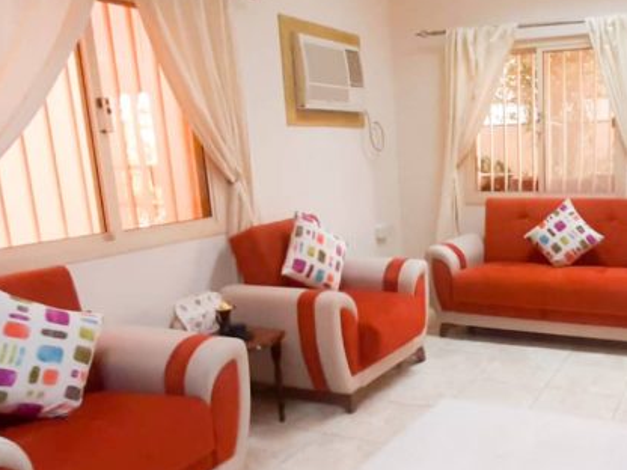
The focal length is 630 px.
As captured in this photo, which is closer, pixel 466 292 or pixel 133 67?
pixel 133 67

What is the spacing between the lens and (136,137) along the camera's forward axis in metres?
3.37

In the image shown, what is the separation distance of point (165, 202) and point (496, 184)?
241 cm

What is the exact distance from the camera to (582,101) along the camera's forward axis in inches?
165

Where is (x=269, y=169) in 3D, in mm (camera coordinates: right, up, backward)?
(-206, 365, -3895)

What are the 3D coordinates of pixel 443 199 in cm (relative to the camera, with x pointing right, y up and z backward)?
(100, 27, -475)

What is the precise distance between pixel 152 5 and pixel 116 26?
198mm

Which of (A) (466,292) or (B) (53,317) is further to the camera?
(A) (466,292)

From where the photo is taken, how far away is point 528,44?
4.37m

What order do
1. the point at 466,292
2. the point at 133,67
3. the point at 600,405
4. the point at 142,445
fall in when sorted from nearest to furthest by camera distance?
the point at 142,445, the point at 600,405, the point at 133,67, the point at 466,292

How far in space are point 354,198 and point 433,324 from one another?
1067mm

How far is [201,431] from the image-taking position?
227cm

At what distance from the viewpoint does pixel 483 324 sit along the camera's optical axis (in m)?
4.02

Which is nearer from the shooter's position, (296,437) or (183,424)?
(183,424)

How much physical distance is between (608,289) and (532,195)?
1.25 meters

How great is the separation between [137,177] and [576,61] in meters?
2.90

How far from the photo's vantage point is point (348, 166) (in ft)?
15.0

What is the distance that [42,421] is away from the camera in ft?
7.61

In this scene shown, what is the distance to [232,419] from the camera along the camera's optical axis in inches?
94.6

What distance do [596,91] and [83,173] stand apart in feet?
10.3

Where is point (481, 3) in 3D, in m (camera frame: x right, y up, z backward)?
(1.24, 1.67, -4.57)

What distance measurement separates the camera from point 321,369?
10.0 ft

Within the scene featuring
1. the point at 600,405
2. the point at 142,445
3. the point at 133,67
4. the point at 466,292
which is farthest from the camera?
the point at 466,292
